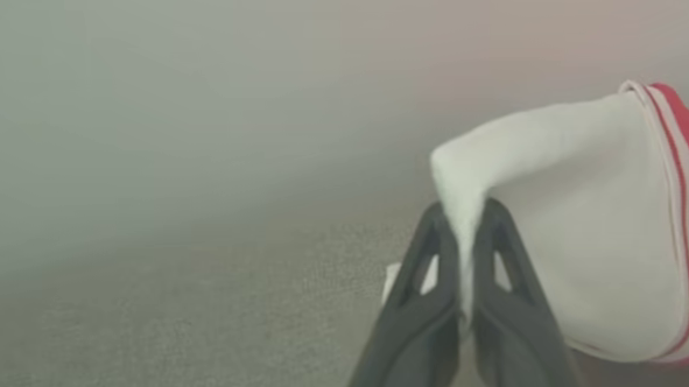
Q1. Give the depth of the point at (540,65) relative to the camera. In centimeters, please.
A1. 46.9 centimeters

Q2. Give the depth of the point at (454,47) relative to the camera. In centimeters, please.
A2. 45.7 centimeters

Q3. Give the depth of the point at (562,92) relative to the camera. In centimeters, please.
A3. 48.5 centimeters

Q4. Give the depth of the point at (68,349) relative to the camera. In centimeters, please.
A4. 31.6 centimeters

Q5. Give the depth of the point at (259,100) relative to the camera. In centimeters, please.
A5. 48.6 centimeters

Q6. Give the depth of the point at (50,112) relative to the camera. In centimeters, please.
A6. 49.0 centimeters

